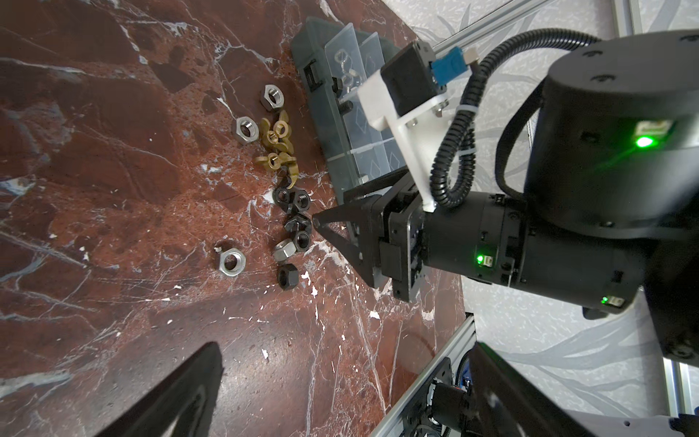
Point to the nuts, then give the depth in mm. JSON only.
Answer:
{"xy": [288, 197], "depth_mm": 285}

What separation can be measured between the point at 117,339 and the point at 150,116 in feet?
0.535

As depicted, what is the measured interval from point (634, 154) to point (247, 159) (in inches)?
10.77

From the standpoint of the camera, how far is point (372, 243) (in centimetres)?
17.0

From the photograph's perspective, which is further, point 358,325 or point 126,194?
point 358,325

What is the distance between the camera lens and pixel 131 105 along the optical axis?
0.638 ft

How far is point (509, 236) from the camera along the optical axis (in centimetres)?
14.3

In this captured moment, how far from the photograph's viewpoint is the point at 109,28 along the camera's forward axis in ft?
0.620

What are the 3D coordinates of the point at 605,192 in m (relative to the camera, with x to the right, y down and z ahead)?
(0.101, -0.009, 0.096)

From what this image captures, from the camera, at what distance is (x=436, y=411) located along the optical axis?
46.0cm

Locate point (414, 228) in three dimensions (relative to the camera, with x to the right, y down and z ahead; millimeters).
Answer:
(42, 7, 158)

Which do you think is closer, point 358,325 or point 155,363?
point 155,363

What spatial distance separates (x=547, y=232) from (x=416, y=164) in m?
0.080

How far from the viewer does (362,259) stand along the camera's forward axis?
7.77 inches

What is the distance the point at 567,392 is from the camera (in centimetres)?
59.6

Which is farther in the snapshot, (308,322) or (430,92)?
(308,322)

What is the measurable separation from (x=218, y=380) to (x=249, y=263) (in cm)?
17.0

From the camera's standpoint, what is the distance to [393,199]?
6.62 inches
